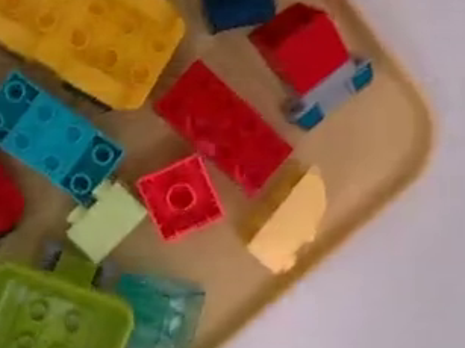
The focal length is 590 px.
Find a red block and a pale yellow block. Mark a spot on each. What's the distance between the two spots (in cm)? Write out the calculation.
Red block: pixel (209, 115), depth ≈ 27.8 cm
Pale yellow block: pixel (279, 226), depth ≈ 27.1 cm
Difference in the image plane ≈ 6.0 cm
Depth difference = 27.8 - 27.1 = 0.7 cm
Straight-line distance = √(difference in the image plane² + depth difference²) = √(6.0² + 0.7²) = 6.0 cm
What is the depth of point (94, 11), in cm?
27.0
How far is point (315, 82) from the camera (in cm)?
28.7
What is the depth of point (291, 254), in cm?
27.4
